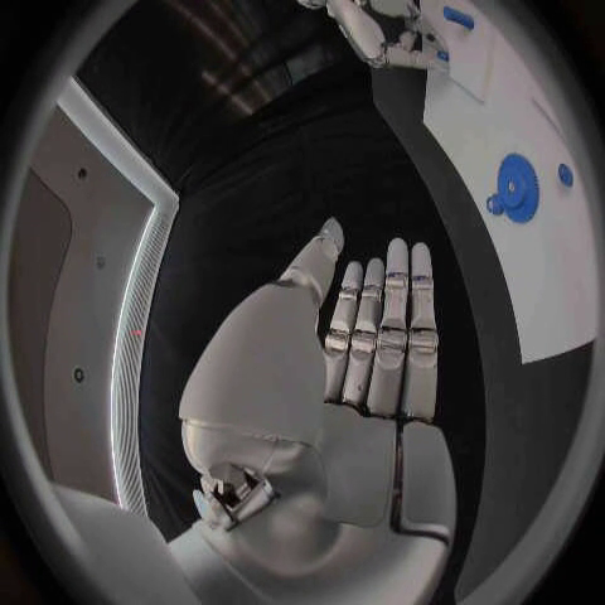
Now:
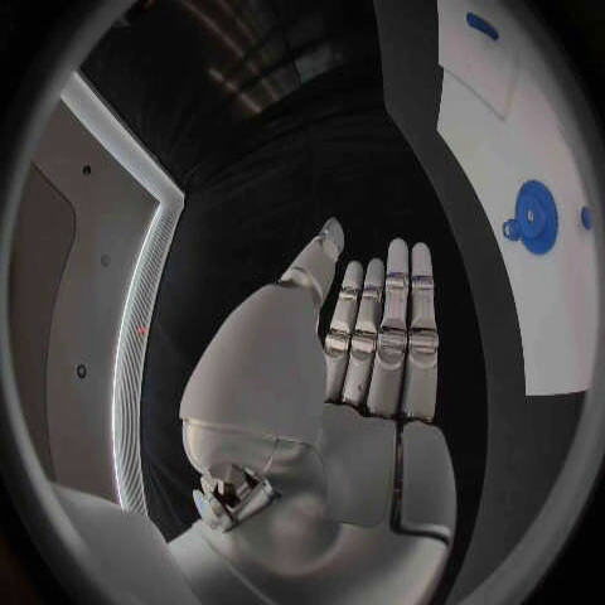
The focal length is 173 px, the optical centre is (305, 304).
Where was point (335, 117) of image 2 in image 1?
[328, 116]
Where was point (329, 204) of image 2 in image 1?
[323, 201]
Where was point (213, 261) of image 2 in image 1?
[209, 260]
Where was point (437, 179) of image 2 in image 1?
[426, 171]
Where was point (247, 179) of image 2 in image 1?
[242, 179]
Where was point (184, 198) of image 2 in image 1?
[178, 199]
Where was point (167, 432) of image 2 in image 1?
[166, 434]
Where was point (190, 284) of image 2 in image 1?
[187, 284]
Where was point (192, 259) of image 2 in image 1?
[188, 259]
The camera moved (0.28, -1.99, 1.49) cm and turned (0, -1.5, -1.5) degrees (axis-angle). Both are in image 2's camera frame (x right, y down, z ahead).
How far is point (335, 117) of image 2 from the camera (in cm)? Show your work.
Match in image 1: (328, 116)
Lens distortion: too large to triangulate
Depth ≈ 90.7 cm
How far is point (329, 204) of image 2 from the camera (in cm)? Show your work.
Match in image 1: (323, 201)
Lens distortion: too large to triangulate
Depth ≈ 75.8 cm
